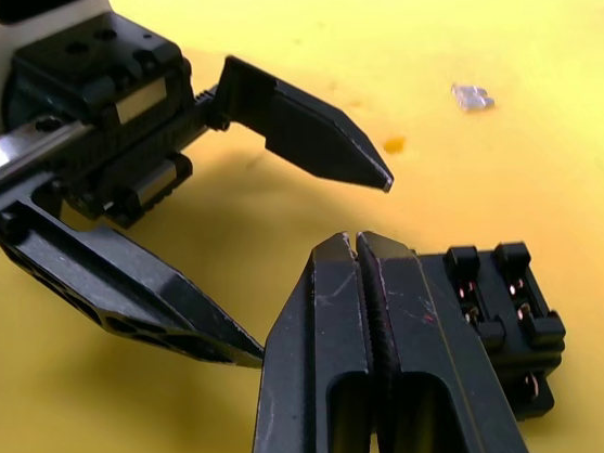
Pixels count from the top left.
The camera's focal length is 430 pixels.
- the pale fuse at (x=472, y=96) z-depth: 23.0 centimetres
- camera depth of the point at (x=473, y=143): 20.5 centimetres
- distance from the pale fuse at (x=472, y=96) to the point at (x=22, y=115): 20.9 centimetres
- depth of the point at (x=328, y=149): 15.6 centimetres
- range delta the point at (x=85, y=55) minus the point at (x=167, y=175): -3.1 centimetres
